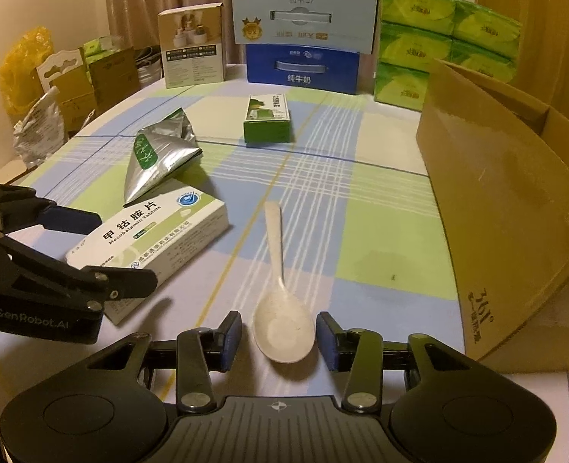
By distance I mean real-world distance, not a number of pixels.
Find the distance between point (395,125) and point (106,285). No need to be exact. Tell me briefly.
It's about 44 centimetres.
depth from camera for point (105,322)
No need to be exact. Tell me briefly.
Roughly 16 centimetres from the viewpoint.
Let me know the depth of point (395,125). No need to be exact. Tell me briefly.
About 41 centimetres from the camera.
Need depth of point (401,221) from the camera. No need to be exact. Tell me briefly.
The camera is 25 centimetres from point (401,221).
Which of point (147,344) and point (348,168) is the camera farther from? Tell me briefly.
Point (348,168) is the more distant one.
Range to point (106,285)? No need to be exact. Tell me briefly.
The depth is 12 centimetres.
So how far is point (105,322) from point (147,344)? No need to be exact. Tell me briefly.
~12 centimetres
how far away is point (69,118) from the camera in this shot
No need to be exact. Tell me briefly.
I'd estimate 93 centimetres.
